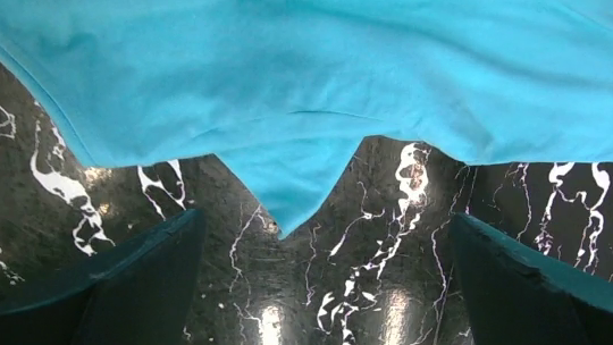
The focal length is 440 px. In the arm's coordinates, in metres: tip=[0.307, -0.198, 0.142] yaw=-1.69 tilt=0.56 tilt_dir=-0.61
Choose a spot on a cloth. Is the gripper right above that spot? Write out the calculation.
Cloth: pixel (259, 27)
Spot straight below the gripper: (271, 124)
Offset right in the picture: about -0.003 m
Offset up in the picture: about 0.053 m
Picture right, in the arm's axes = (cos(yaw), sin(yaw)) = (cos(-1.69), sin(-1.69)) = (-0.119, -0.993)
Picture up, in the arm's axes = (-sin(yaw), cos(yaw)) = (0.993, -0.119)
Move = offset right * picture right + offset up * picture up = -0.003 * (-0.119, -0.993) + 0.053 * (0.993, -0.119) = (0.053, -0.003) m
Goal = tip + move = (0.307, -0.198) + (0.053, -0.003) = (0.360, -0.201) m
Distance to move = sqrt(0.053^2 + (-0.003)^2) = 0.053 m
Lined up (within 0.02 m)? 0.053 >= 0.02, so no
